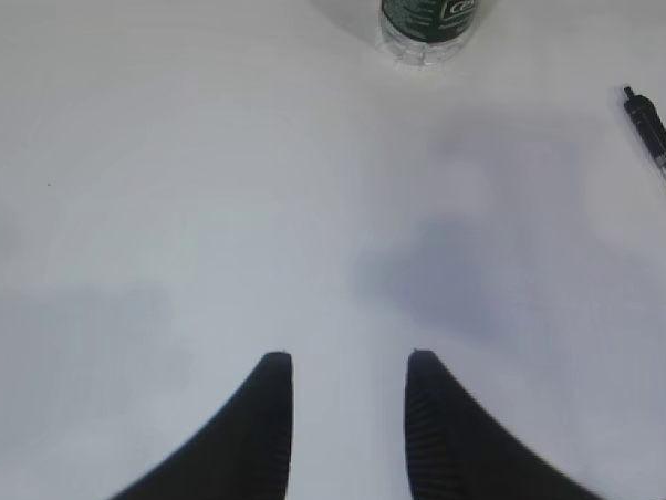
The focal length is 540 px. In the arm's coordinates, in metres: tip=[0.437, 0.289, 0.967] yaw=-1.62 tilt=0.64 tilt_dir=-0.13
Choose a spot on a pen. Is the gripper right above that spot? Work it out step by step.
Pen: pixel (661, 149)
Going straight down, the gripper lands at: (325, 395)
Gap right in the image ≈ 0.211 m
Gap up in the image ≈ 0.152 m
Image right, in the arm's axes = (cos(yaw), sin(yaw)) = (cos(-1.62), sin(-1.62)) = (-0.049, -0.999)
Image up, in the arm's axes = (-sin(yaw), cos(yaw)) = (0.999, -0.049)
Move = gap right × image right + gap up × image up = 0.211 × (-0.049, -0.999) + 0.152 × (0.999, -0.049) = (0.142, -0.218) m
Goal = tip + move = (0.437, 0.289) + (0.142, -0.218) = (0.579, 0.071) m
Length of the move = √(0.142² + (-0.218)²) = 0.260 m
Lined up (within 0.02 m)? 0.260 ≥ 0.02, so no
